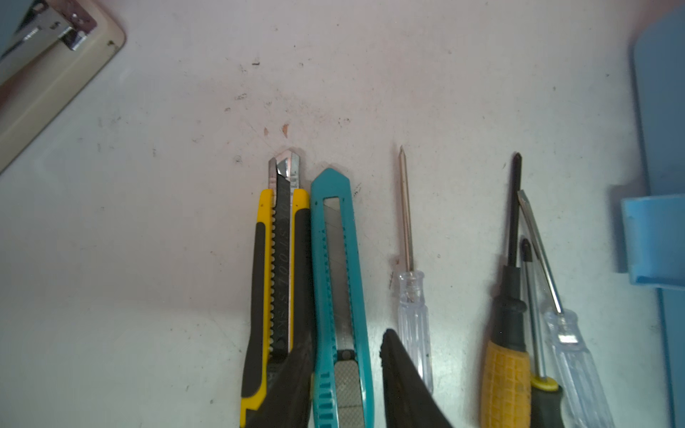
Prompt: Depth estimate for the surface at (380, 399), please. Give it in cm. Just the number.
Response: 14.5

Prompt: what is distance of the teal knife at (332, 251) to the camera
Give it in cm. Just the number.
Response: 14.7

Prompt: Tell me if the yellow knife at (282, 259) is beyond 21 cm from the camera.
Response: No.

Prompt: depth of the surface at (490, 195)
Give it in cm. Just the number.
Response: 15.1

